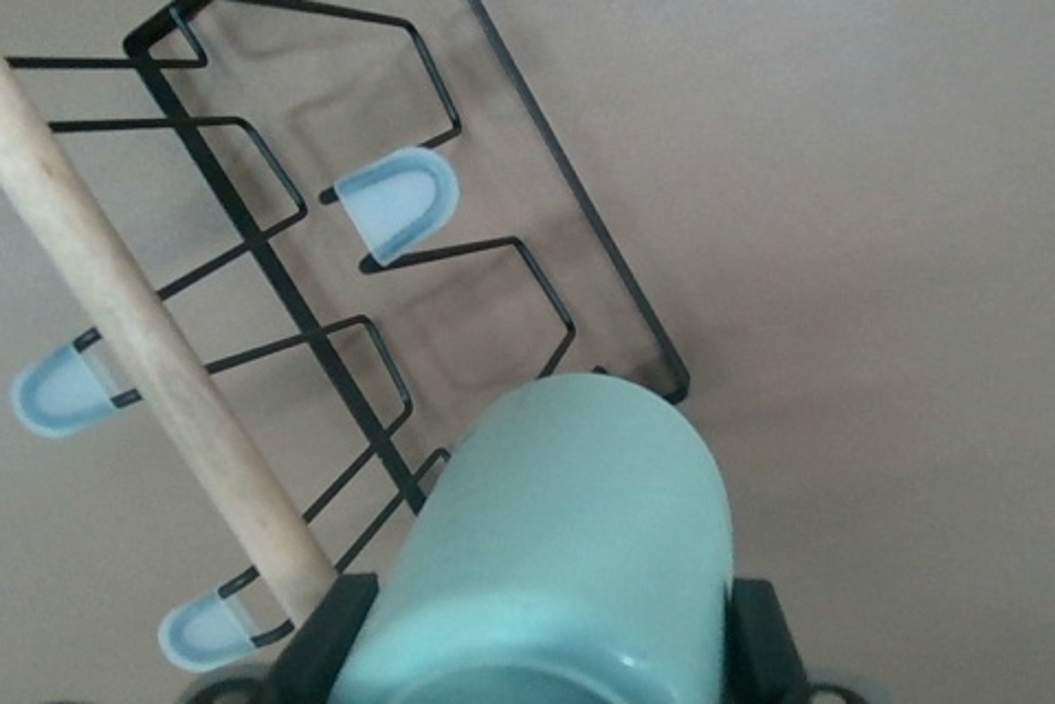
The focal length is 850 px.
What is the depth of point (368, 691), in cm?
11.2
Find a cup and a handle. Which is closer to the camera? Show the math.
Cup: pixel (546, 621), depth ~ 11.0 cm
Handle: pixel (117, 295), depth ~ 17.7 cm
Comparison: 11.0 < 17.7
Answer: cup
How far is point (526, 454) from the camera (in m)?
0.155
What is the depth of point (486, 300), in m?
0.347
